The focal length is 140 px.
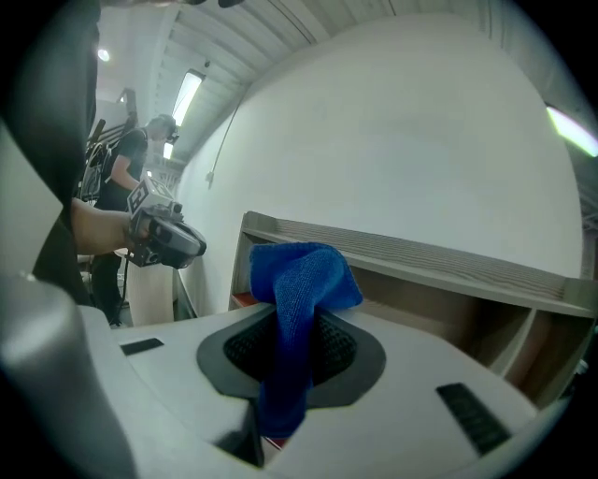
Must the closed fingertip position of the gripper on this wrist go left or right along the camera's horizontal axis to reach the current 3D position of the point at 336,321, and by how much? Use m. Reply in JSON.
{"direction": "right", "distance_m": 0.032}

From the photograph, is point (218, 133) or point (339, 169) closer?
point (339, 169)

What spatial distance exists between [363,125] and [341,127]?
0.077m

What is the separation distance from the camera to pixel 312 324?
89mm

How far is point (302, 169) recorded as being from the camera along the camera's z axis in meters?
0.469

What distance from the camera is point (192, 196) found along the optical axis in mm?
1501

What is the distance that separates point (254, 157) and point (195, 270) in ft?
3.551

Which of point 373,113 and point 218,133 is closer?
point 373,113

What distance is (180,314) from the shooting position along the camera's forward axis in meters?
0.964

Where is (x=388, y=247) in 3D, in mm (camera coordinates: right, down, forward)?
(203, 30, 276)

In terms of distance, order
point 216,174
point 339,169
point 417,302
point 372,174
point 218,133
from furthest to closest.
point 218,133, point 216,174, point 339,169, point 372,174, point 417,302

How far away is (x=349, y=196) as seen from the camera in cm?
35.5

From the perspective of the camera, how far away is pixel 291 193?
1.585 feet

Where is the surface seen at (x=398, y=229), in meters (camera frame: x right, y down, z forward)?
(0.231, -0.009, 0.276)

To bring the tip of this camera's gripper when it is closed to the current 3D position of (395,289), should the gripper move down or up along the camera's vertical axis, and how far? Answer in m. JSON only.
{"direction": "down", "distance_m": 0.070}

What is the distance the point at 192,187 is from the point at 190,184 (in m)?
0.314

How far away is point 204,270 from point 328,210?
1.027m

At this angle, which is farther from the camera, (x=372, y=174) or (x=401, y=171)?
(x=372, y=174)

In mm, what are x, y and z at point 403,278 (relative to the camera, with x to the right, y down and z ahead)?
(144, 60, 157)

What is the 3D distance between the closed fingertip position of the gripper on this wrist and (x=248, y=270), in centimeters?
36.3

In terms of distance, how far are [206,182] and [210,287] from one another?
0.988 metres

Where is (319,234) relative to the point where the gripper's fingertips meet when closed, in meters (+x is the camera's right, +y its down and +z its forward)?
(0.071, -0.052, 0.278)

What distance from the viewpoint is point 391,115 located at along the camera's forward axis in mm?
293

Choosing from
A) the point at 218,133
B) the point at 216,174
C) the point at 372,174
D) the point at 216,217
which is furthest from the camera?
the point at 218,133

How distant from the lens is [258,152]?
67.0 cm

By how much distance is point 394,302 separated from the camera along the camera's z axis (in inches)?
10.08

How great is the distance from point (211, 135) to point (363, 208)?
2.238m
